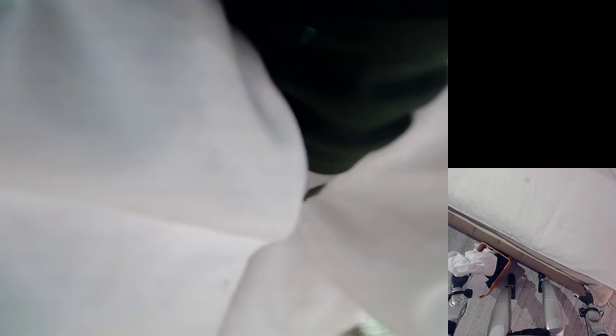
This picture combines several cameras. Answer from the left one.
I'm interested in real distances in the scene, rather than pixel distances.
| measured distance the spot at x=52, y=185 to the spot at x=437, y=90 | 12.6 cm. |
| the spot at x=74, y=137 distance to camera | 6.3 cm. |
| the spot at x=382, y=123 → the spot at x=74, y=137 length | 9.1 cm. |
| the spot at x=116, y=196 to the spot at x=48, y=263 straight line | 3.5 cm. |
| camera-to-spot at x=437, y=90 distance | 7.2 cm. |
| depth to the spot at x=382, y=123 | 6.7 cm. |
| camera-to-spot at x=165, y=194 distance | 7.7 cm. |
